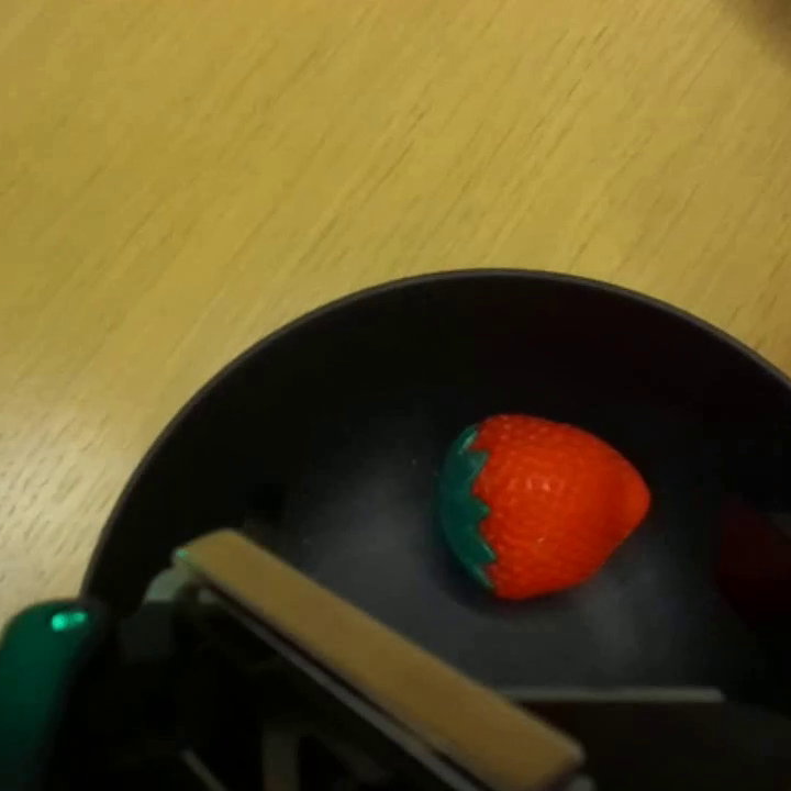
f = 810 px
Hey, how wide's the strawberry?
47 mm
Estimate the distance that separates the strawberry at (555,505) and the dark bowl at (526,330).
42 mm
